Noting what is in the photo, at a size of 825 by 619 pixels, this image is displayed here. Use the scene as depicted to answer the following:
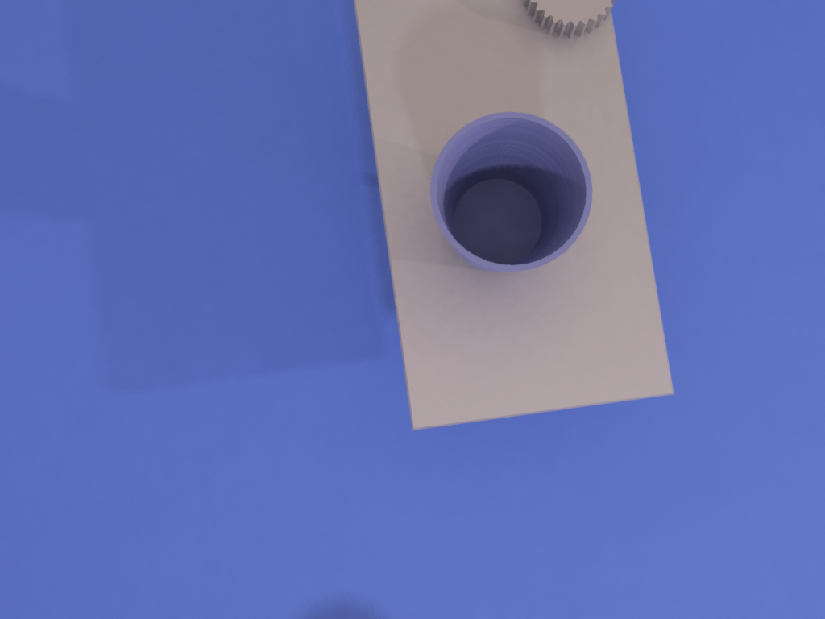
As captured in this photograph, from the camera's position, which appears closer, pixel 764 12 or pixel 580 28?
pixel 580 28

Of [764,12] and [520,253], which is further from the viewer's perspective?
[764,12]

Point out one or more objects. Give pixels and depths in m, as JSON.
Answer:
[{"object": "cup", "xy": [511, 192], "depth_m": 0.589}]

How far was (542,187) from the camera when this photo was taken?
22.44 inches

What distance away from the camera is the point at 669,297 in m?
0.676

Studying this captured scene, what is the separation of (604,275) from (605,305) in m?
0.017

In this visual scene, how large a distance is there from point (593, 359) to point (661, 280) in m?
0.120

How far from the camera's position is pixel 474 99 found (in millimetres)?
599

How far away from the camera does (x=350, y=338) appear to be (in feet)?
2.207

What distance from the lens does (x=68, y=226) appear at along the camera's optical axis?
680mm

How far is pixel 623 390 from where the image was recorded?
0.582 m

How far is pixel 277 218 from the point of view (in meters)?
0.681

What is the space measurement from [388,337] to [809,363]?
0.873 feet

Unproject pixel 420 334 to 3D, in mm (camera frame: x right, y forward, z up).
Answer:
(5, 585, -14)

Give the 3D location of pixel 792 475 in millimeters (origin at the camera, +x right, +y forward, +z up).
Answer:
(237, 664, -104)

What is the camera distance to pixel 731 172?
26.97 inches

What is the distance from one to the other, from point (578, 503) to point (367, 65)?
0.295 metres
